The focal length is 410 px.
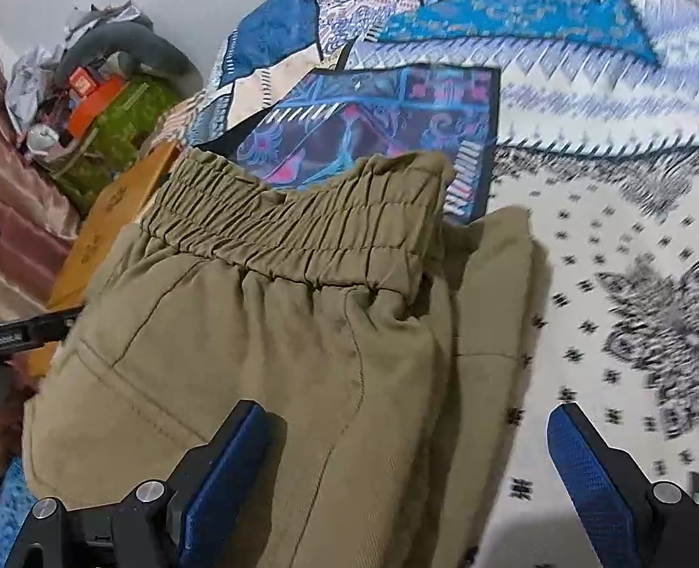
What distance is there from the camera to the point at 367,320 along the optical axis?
0.129m

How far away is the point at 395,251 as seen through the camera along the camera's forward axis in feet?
0.451

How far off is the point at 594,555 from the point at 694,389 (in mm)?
90

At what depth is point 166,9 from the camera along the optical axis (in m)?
1.276

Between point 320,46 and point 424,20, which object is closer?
point 424,20

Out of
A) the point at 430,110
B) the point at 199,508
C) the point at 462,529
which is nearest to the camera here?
the point at 199,508

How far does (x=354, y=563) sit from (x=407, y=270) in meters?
0.090

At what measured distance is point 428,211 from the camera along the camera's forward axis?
14.3 cm

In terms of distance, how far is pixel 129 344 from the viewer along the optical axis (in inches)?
5.53

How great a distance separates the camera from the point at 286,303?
144mm

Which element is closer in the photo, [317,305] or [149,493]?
[149,493]

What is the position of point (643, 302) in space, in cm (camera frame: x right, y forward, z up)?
(12.9, 14.8, -0.7)

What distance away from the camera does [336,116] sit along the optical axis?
0.936 feet

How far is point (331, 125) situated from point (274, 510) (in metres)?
0.259

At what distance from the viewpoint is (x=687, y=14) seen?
0.692ft

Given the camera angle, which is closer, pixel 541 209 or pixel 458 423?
pixel 458 423

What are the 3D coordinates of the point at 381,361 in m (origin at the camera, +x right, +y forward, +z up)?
(0.009, 0.117, -0.022)

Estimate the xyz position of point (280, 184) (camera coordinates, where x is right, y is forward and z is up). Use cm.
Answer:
(-5.3, 29.6, 7.3)

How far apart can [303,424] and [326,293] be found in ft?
0.155

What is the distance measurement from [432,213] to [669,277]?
13.9 centimetres

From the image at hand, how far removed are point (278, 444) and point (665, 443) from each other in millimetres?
132

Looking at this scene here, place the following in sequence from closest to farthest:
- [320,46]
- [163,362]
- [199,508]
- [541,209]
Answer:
1. [199,508]
2. [163,362]
3. [541,209]
4. [320,46]

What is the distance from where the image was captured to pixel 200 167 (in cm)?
19.7
